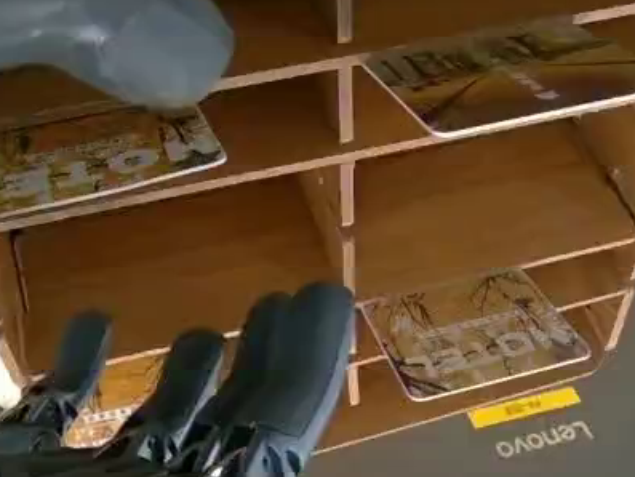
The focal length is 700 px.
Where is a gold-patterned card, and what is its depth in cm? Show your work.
Pixel: (477, 333)
Edge pixels: (386, 353), (557, 310)
Span in the image = √((557 - 386)² + (353 - 310)²) = 176 px
Physical span ≈ 5.5 cm
Depth = focal length × physical span / span in the image = 700 × 5.5 / 176 = 21.9 cm
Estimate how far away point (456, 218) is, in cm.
22.8
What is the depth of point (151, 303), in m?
0.21
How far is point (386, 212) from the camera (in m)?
0.23
